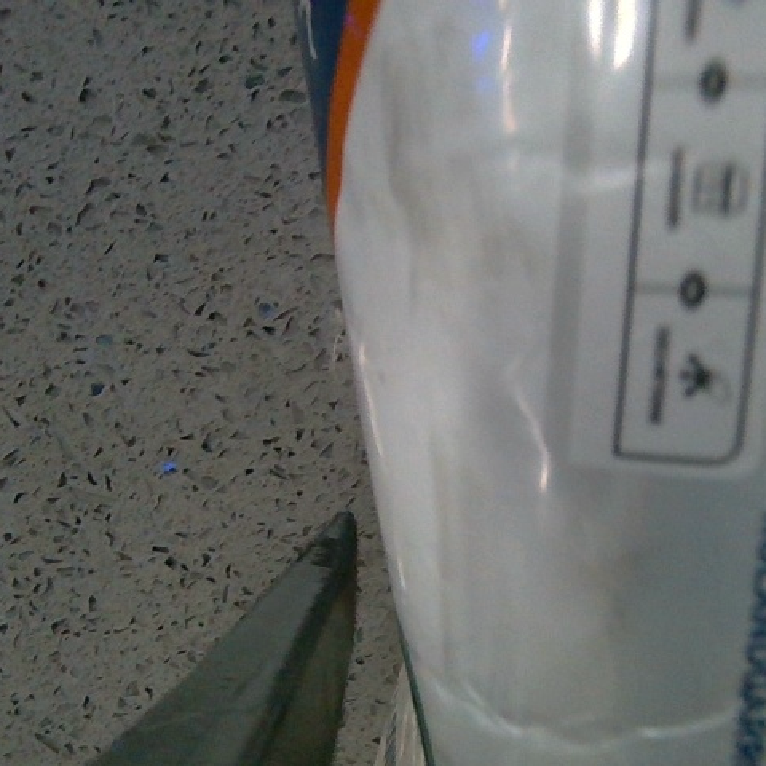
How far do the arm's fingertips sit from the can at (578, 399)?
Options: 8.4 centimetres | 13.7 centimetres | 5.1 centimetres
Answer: 5.1 centimetres
